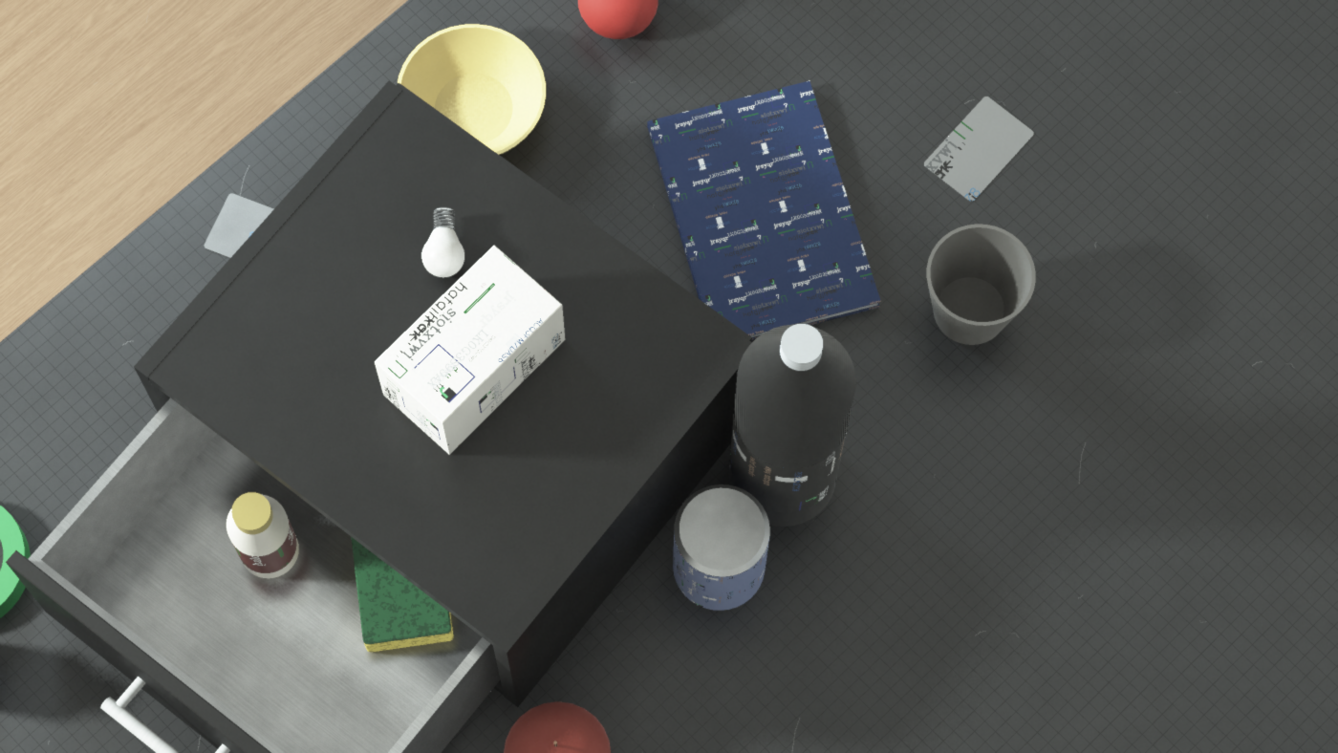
<question>How far back from the lens is the book at (x=764, y=211)?</question>
<answer>233 cm</answer>
<question>In this image, is pixel (x=605, y=579) over 300 cm away from the camera? (yes/no)</question>
<answer>No</answer>
<question>Is the bottle at (x=791, y=420) less than 400 cm away from where the picture was taken? (yes/no)</question>
<answer>Yes</answer>
<question>Depth estimate for the bulb at (x=443, y=246), please.</question>
<answer>211 cm</answer>
<question>In this picture, how far from the camera is the card at (x=979, y=148)?</question>
<answer>237 cm</answer>
<question>Please determine how far apart the bulb at (x=443, y=246) and pixel (x=605, y=579) are.</question>
<answer>30 cm</answer>
<question>Please determine how far apart the card at (x=979, y=148) and the bottle at (x=791, y=420) are.</question>
<answer>45 cm</answer>
<question>Check whether pixel (x=692, y=140) lies at a greater depth than pixel (x=226, y=139). (yes/no)</question>
<answer>No</answer>
